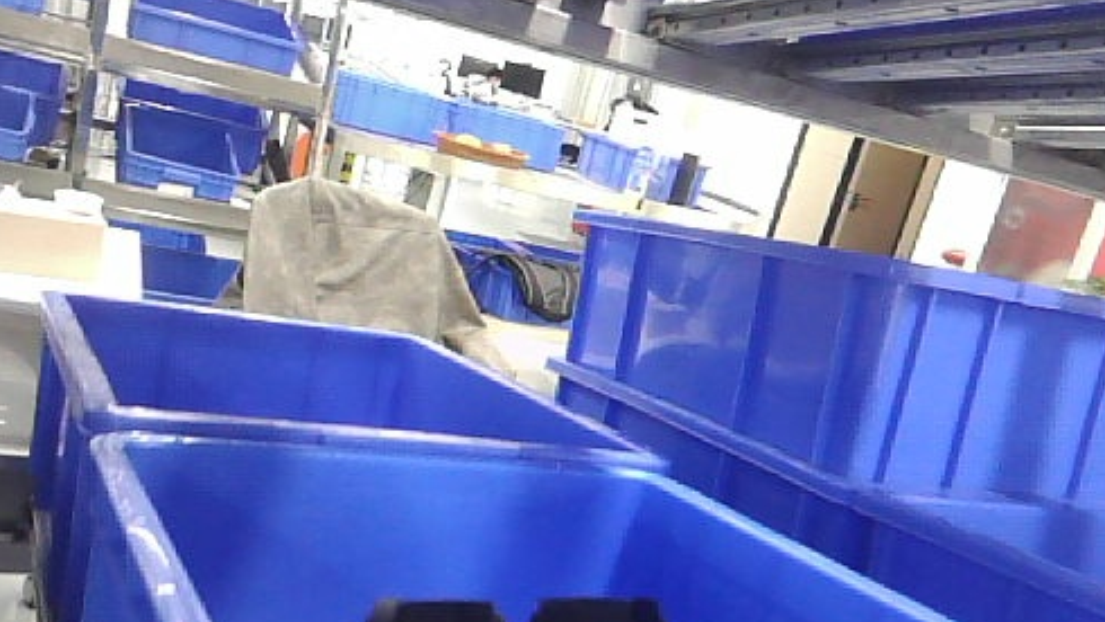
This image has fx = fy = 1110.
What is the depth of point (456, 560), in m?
0.607
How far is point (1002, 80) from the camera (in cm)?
101.4
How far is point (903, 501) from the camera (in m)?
0.714
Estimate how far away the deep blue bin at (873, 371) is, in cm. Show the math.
True size ≈ 14.6 cm
Opposite edges: (854, 478), (893, 261)
Size in pixels = sqrt((893 - 854)^2 + (478 - 261)^2) = 220 px
Depth = focal length * true size / size in pixels = 1110 * 14.6 / 220 = 73.7 cm
